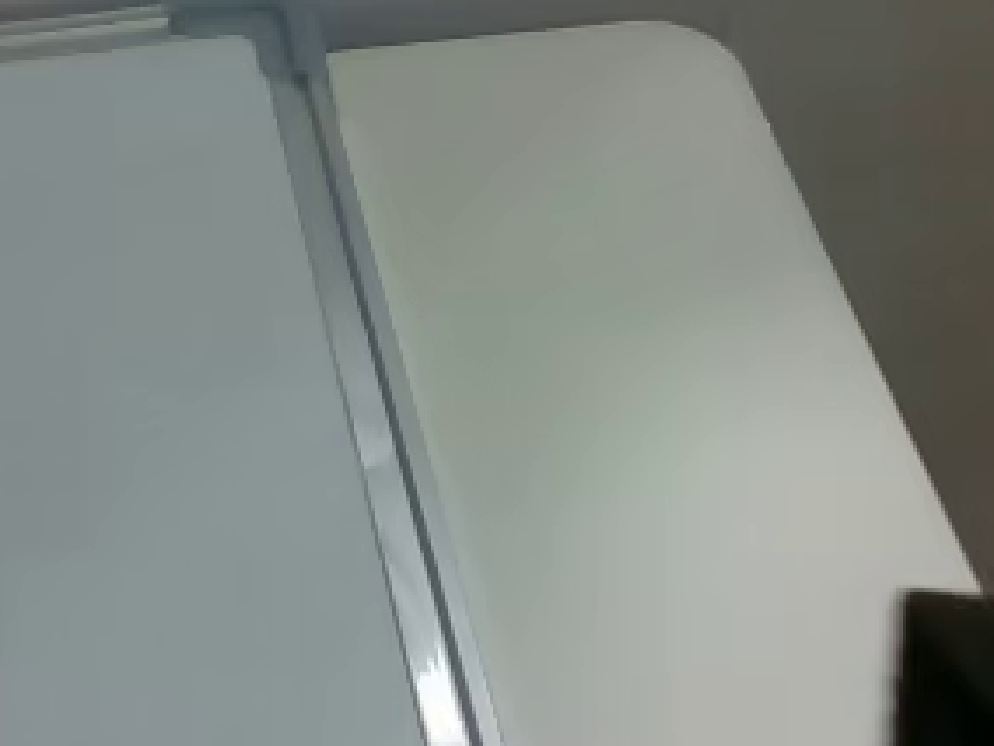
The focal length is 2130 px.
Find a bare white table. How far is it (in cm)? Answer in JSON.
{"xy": [621, 344], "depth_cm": 60.6}
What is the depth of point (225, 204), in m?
0.637
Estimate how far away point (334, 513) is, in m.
0.555
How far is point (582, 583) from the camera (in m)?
0.545
